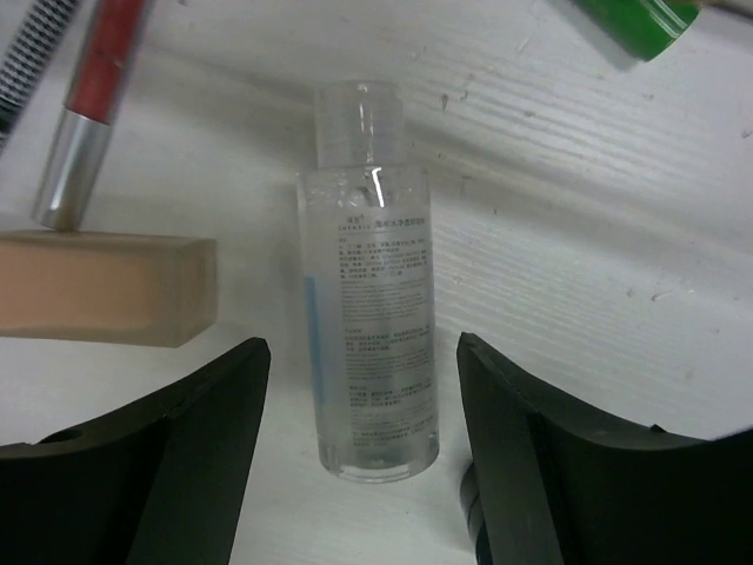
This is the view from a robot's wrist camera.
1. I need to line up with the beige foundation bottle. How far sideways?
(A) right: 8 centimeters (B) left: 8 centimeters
(B)
